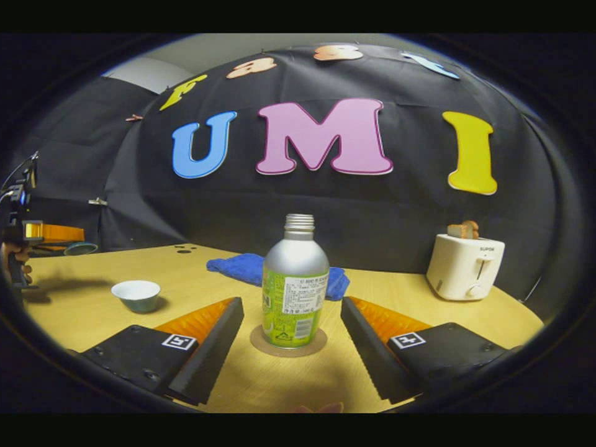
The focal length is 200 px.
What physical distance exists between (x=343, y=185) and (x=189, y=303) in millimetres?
458

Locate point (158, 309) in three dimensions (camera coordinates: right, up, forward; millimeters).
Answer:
(-234, -163, 240)

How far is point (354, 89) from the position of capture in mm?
410

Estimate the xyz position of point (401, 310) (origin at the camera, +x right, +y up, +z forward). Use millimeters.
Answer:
(193, -178, 293)

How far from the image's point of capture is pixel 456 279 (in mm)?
280

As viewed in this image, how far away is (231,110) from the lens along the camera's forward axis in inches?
20.65

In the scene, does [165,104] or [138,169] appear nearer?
[165,104]

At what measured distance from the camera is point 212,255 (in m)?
0.623

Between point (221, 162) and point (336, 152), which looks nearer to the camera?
point (336, 152)

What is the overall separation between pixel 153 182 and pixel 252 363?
2.974ft

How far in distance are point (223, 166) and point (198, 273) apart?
1.240 feet

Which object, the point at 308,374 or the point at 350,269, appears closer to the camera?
the point at 308,374

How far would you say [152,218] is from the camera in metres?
0.752

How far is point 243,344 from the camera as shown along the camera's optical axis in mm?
197

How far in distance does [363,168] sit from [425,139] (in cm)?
19.8

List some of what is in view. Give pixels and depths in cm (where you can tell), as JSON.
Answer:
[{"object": "open teacup", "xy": [136, 295]}, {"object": "white toaster", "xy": [464, 266]}, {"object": "water bottle", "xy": [294, 279]}, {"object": "round coaster", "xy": [290, 351], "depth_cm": 18.5}, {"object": "blue cloth", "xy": [252, 267], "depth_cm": 47.4}, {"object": "wooden table", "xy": [390, 292], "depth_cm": 38.1}]

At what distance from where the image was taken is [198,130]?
0.566 meters

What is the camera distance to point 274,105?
48.4cm
